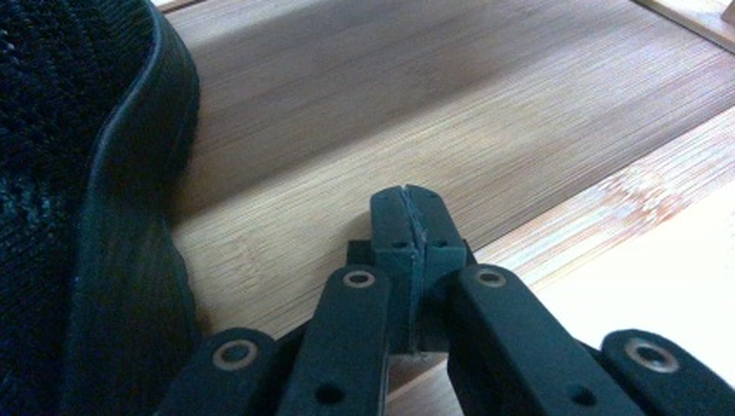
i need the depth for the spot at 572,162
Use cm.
12.7 centimetres

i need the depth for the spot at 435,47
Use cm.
16.4 centimetres

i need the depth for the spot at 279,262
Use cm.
11.5 centimetres

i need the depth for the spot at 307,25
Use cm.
18.0 centimetres

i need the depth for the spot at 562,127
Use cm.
13.5 centimetres

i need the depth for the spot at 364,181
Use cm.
12.9 centimetres

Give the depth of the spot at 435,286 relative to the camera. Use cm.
7.8 centimetres

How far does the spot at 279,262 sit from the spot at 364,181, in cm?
3.9 centimetres

